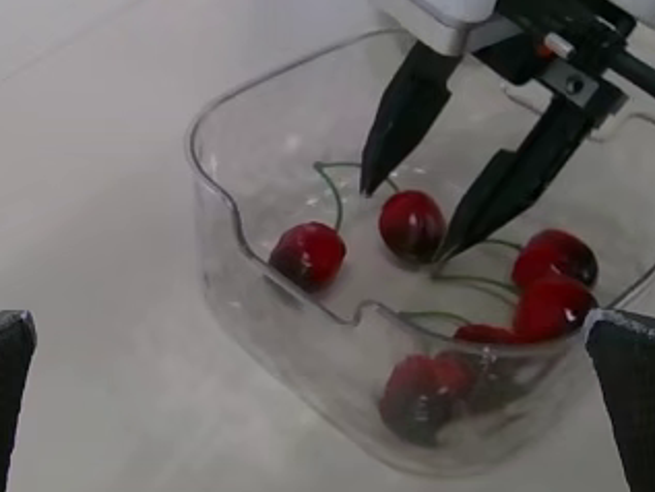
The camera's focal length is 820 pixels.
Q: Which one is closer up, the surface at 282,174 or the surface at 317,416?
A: surface at 317,416
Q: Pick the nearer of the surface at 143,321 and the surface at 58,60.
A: surface at 143,321
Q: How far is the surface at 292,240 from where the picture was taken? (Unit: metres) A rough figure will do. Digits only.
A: 0.32
